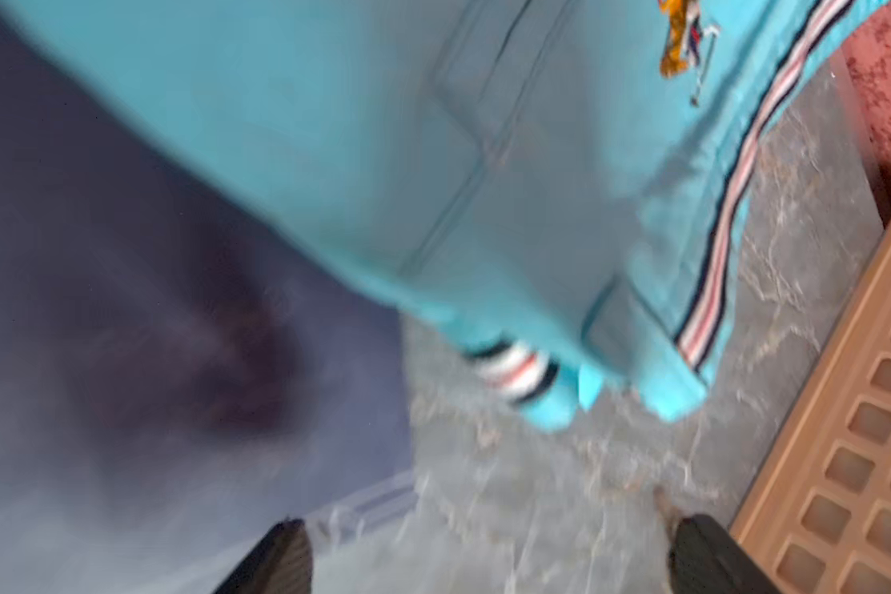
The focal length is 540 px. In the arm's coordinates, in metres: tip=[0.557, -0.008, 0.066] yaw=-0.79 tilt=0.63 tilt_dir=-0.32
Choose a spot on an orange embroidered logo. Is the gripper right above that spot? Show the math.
Orange embroidered logo: at (687, 3)
Going straight down, the gripper lands at: (407, 439)
Gap right in the image ≈ 0.068 m
Gap up in the image ≈ 0.094 m
Image right, in the arm's axes = (cos(yaw), sin(yaw)) = (cos(-0.79), sin(-0.79)) = (0.704, -0.710)
Image up, in the arm's axes = (-sin(yaw), cos(yaw)) = (0.710, 0.704)
Move = gap right × image right + gap up × image up = 0.068 × (0.704, -0.710) + 0.094 × (0.710, 0.704) = (0.115, 0.018) m
Goal = tip + move = (0.557, -0.008) + (0.115, 0.018) = (0.672, 0.010) m
Distance to move = √(0.115² + 0.018²) = 0.116 m
Lined up (within 0.02 m)? 0.116 ≥ 0.02, so no
